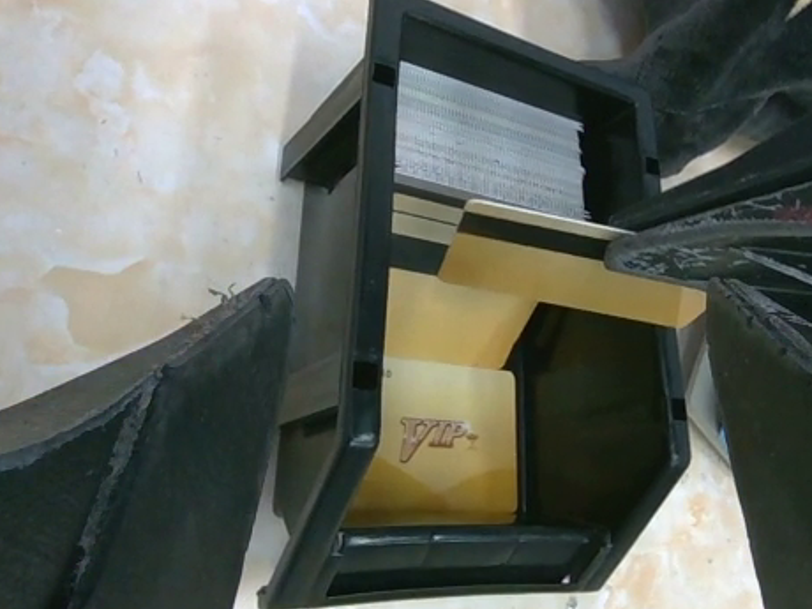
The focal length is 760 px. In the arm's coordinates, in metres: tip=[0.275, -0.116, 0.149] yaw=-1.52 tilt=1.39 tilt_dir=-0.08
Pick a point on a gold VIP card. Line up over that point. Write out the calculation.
Gold VIP card: pixel (440, 475)
Where the gripper would land: (369, 365)
Offset right in the picture ~ 0.066 m
Offset up in the picture ~ -0.012 m
Picture right, in the arm's axes = (cos(yaw), sin(yaw)) = (cos(-1.52), sin(-1.52)) = (0.051, -0.999)
Picture up, in the arm's axes = (-sin(yaw), cos(yaw)) = (0.999, 0.051)
Move = offset right * picture right + offset up * picture up = 0.066 * (0.051, -0.999) + (-0.012) * (0.999, 0.051) = (-0.009, -0.067) m
New position = tip + move = (0.275, -0.116) + (-0.009, -0.067) = (0.266, -0.183) m
Length of the move = sqrt((-0.009)**2 + (-0.067)**2) = 0.068 m
Lined up before moving (within 0.02 m)? 0.068 >= 0.02, so no
